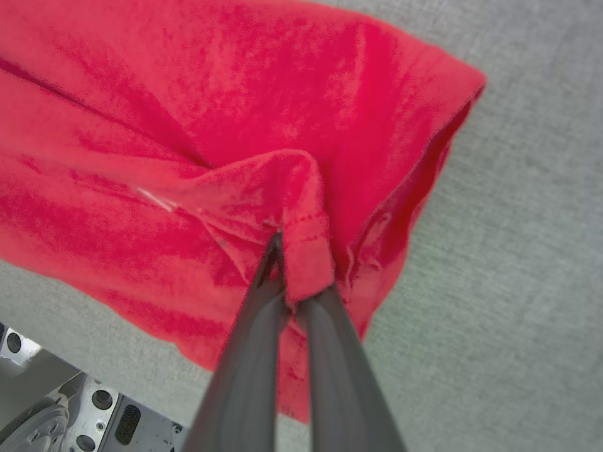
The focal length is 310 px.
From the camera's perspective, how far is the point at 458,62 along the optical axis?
8.8cm

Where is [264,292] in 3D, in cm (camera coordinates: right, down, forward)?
(-1.0, 1.7, 8.0)

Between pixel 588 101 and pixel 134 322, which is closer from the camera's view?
pixel 588 101

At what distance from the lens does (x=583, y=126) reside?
3.74 inches

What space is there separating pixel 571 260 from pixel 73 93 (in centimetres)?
18.0

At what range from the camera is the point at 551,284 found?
4.06 inches

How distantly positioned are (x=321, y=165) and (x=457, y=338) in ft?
0.251

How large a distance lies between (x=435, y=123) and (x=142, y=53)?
0.098 metres

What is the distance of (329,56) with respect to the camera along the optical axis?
0.314ft

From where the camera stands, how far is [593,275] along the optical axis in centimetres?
10.1

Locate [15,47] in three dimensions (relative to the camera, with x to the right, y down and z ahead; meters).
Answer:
(-0.106, -0.066, 0.103)

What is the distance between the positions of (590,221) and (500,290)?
0.115ft

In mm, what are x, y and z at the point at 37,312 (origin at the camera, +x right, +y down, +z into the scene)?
(-125, 41, 137)

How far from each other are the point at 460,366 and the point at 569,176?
0.072m

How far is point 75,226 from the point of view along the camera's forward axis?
115mm

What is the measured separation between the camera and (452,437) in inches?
4.54

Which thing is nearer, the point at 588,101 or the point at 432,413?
the point at 588,101

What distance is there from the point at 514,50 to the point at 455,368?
106 mm

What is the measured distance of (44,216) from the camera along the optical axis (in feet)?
0.378

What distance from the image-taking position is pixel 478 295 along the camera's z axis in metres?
0.106
